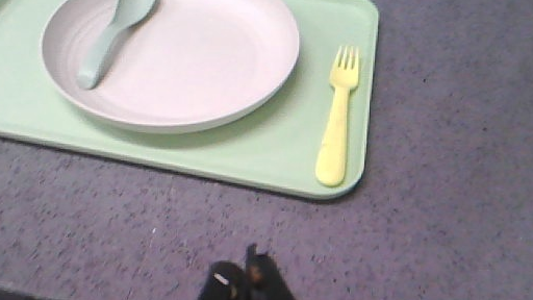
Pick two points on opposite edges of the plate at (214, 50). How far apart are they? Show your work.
True span ≈ 22.1 cm
Edge pixels: (42, 48), (298, 48)
Span in pixels = 298 − 42 = 256 px
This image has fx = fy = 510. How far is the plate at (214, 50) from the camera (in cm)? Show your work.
Depth = focal length × true span / span in pixels = 510 × 22.1 / 256 = 44.0 cm
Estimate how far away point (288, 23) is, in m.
0.47
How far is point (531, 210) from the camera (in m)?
0.38
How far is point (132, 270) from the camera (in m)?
0.34
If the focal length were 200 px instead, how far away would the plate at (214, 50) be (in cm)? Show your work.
Depth = focal length × true span / span in pixels = 200 × 22.1 / 256 = 17.3 cm
